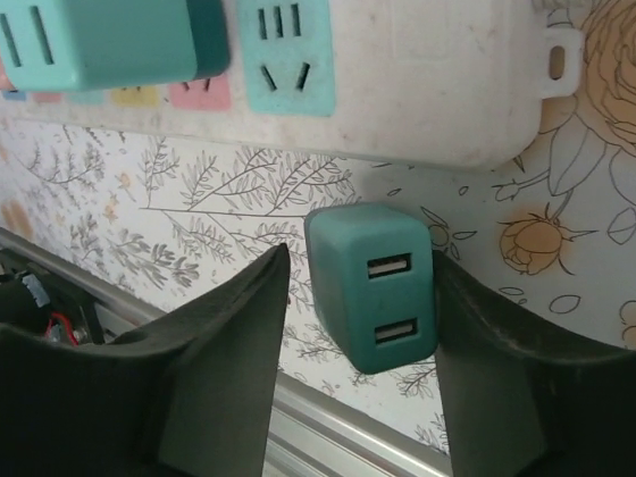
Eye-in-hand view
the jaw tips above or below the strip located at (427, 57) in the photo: below
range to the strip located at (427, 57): 3.8 inches
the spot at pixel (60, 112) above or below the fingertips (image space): above
